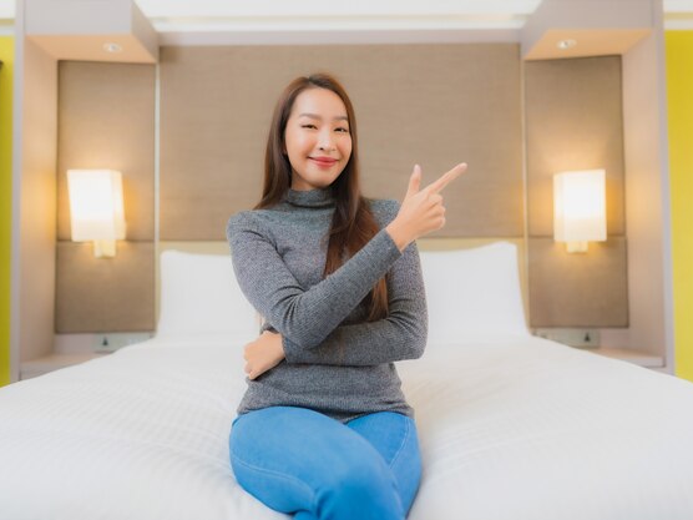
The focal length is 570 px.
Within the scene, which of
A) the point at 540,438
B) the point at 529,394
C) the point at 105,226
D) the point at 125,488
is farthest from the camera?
the point at 105,226

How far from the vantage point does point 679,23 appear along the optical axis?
9.86ft

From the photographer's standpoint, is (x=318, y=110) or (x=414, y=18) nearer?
(x=318, y=110)

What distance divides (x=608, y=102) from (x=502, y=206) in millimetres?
746

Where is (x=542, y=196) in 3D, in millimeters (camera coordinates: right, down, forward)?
(992, -321, 2876)

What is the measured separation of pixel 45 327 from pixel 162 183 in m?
0.88

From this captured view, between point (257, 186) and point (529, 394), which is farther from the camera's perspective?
point (257, 186)

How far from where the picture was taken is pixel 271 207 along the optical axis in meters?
1.39

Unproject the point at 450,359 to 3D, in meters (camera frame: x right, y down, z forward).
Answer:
(0.36, 0.35, 1.97)

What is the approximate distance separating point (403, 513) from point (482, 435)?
0.33 metres

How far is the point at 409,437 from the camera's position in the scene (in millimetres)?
1093

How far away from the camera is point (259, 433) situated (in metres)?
1.01

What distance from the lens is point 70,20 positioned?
8.29 feet

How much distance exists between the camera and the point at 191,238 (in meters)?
2.83

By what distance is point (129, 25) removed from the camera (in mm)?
2499

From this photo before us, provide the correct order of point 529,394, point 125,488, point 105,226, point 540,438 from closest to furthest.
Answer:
point 125,488, point 540,438, point 529,394, point 105,226

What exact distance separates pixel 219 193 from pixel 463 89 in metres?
1.35

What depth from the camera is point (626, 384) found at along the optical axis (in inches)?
57.8

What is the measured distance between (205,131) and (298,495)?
7.58 ft

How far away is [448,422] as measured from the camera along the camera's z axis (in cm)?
128

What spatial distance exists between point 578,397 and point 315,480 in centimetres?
80

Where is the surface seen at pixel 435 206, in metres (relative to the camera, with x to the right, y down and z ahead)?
(0.18, -0.11, 1.12)

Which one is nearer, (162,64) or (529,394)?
(529,394)
